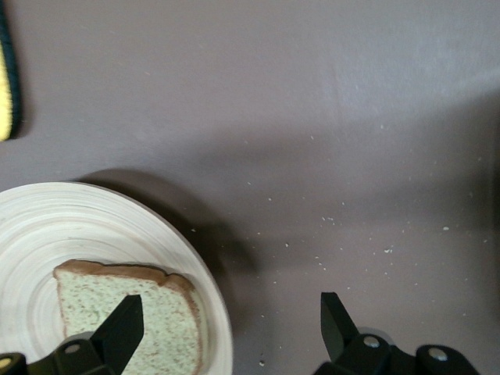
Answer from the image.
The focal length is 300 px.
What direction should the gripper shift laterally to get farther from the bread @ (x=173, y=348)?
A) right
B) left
A
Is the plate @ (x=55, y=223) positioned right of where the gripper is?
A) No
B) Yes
A
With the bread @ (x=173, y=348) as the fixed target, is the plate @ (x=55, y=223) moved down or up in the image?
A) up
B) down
B
